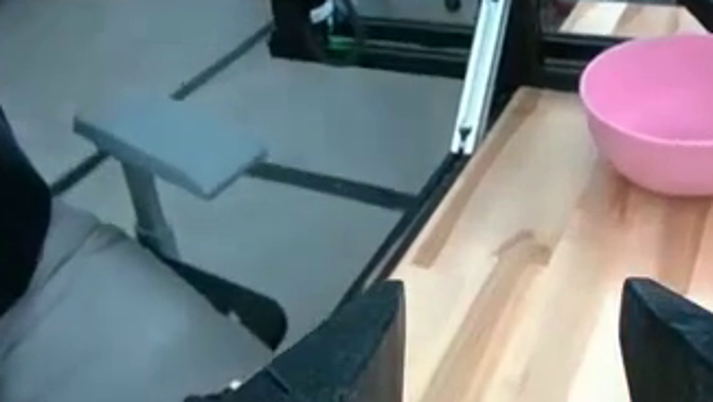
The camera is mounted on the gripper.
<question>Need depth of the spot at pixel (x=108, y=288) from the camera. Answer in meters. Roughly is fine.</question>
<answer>0.79 m.</answer>
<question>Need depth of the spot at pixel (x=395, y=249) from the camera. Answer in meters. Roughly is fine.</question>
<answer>0.50 m.</answer>
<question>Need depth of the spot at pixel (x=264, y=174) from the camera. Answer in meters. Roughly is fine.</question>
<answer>2.11 m.</answer>
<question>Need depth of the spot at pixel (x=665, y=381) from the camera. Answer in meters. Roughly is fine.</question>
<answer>0.09 m.</answer>
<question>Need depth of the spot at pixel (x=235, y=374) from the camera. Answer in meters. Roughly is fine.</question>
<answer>0.76 m.</answer>
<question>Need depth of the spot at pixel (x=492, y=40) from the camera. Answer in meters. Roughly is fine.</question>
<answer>0.58 m.</answer>
